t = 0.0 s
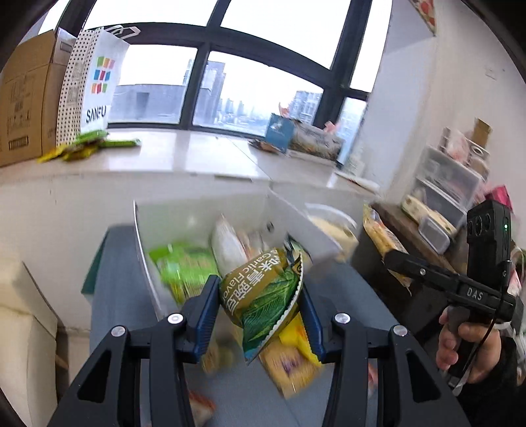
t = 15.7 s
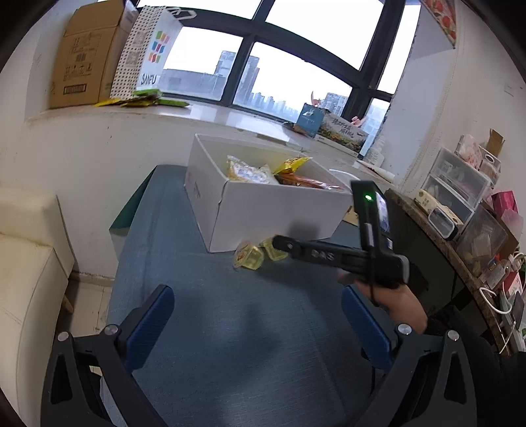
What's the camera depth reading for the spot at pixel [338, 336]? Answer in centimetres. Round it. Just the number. 24
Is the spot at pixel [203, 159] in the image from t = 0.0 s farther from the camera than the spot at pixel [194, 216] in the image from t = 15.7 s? Yes.
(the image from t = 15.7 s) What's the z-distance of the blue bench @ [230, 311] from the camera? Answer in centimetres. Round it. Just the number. 23
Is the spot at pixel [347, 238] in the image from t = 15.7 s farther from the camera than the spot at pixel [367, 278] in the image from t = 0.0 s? No.
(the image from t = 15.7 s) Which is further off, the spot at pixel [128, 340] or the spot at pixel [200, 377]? spot at pixel [200, 377]
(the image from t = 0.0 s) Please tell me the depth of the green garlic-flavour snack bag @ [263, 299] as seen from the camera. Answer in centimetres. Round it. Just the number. 10
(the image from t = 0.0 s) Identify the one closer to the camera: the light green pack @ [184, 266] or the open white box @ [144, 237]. light green pack
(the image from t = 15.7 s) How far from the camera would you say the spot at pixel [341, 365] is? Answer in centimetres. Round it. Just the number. 20
